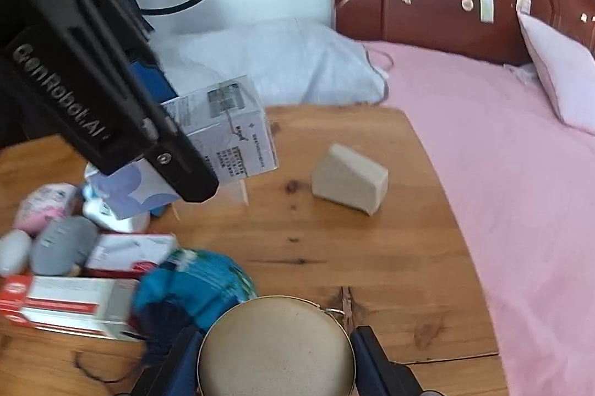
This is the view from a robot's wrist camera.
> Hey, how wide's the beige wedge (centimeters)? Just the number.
5.9
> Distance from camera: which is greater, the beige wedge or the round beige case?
beige wedge
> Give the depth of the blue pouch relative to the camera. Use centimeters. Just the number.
19.1
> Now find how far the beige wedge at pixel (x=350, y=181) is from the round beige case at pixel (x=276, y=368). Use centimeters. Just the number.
18.0
